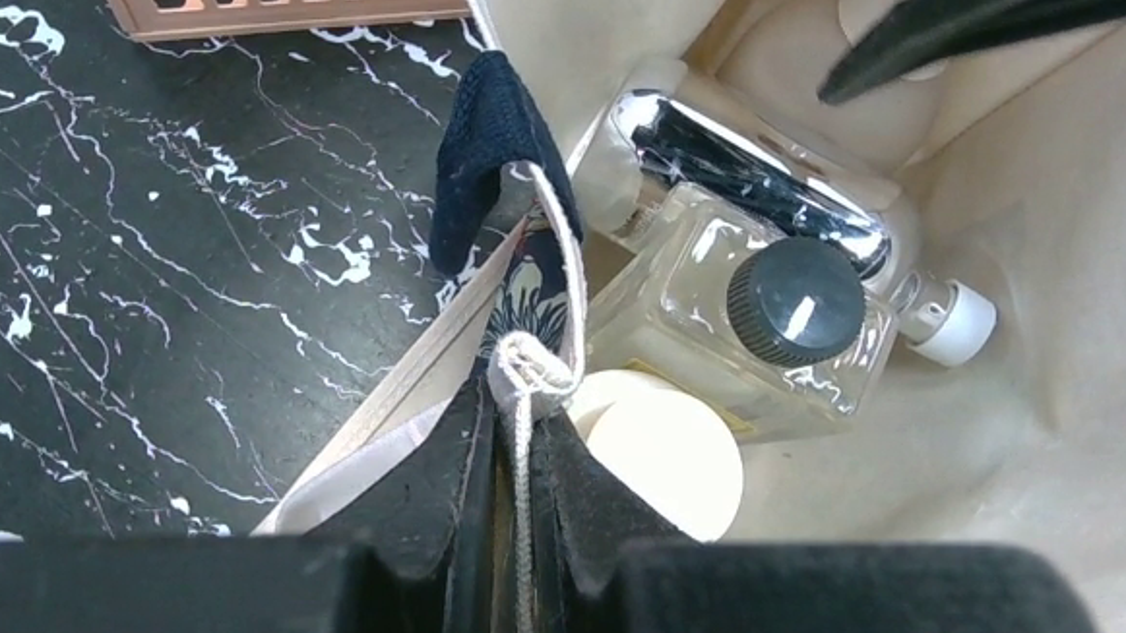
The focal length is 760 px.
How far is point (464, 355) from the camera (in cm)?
36.9
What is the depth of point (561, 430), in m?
0.118
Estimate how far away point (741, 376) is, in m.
0.225
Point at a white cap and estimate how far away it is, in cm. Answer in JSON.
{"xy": [969, 324], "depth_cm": 28.6}
